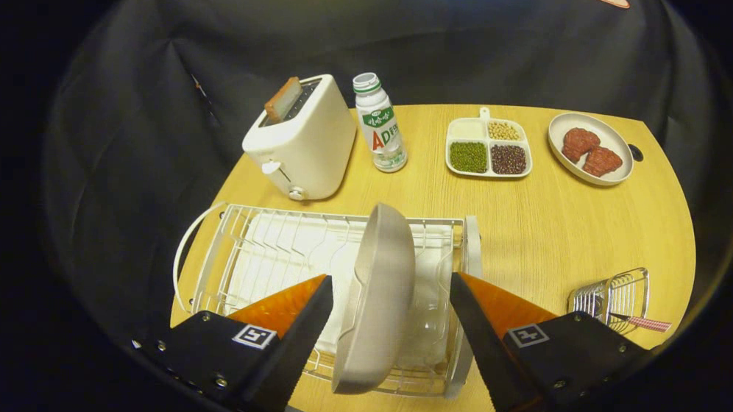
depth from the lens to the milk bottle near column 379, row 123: 34 cm
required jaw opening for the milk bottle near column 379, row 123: 5 cm
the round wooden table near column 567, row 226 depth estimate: 30 cm
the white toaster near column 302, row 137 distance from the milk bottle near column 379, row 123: 11 cm
